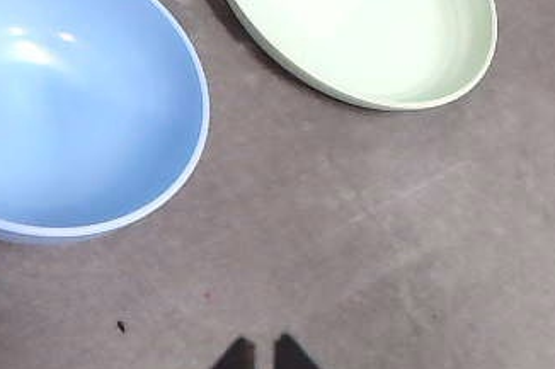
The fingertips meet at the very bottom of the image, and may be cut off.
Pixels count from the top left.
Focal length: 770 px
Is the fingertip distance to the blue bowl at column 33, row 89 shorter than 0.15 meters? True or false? false
